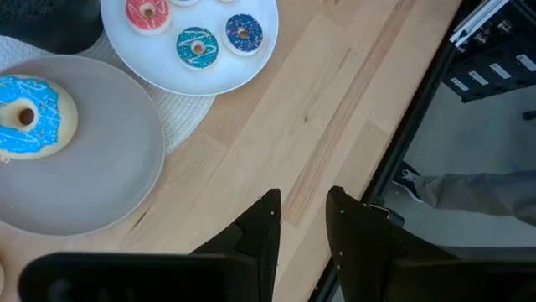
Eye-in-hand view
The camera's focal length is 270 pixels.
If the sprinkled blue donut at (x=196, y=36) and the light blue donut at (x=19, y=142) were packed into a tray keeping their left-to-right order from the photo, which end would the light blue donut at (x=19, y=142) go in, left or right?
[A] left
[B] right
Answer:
A
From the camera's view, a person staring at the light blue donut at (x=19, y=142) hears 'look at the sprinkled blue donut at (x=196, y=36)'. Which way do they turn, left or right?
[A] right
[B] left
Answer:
A
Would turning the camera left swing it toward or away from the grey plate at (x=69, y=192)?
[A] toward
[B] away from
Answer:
A
